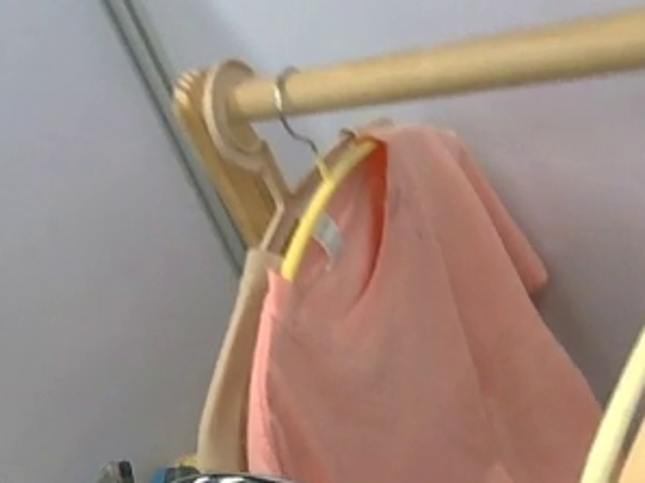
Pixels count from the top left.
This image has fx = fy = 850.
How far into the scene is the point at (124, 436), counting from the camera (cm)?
99.2 cm
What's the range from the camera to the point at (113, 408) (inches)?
38.5 in
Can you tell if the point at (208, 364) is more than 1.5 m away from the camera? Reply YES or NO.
NO
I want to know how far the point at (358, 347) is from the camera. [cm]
61.5 cm
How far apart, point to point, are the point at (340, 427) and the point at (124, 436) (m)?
0.491 m
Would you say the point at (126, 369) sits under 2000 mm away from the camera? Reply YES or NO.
YES
